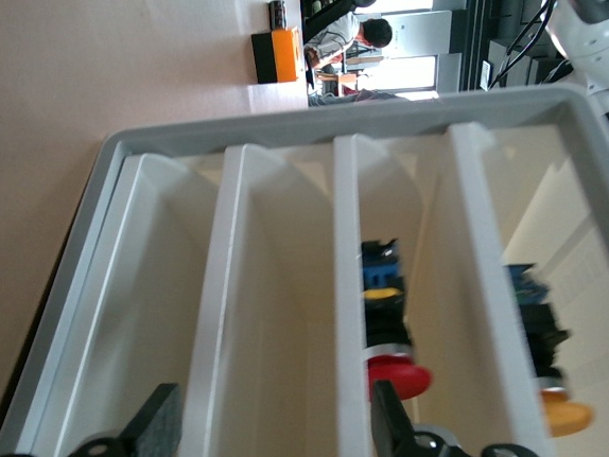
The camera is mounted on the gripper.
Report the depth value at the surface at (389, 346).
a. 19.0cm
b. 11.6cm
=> a. 19.0cm
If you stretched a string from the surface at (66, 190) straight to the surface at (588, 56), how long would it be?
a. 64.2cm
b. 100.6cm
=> a. 64.2cm
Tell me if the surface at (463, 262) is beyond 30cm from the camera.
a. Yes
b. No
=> b. No
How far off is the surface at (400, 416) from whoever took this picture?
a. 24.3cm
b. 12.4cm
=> b. 12.4cm
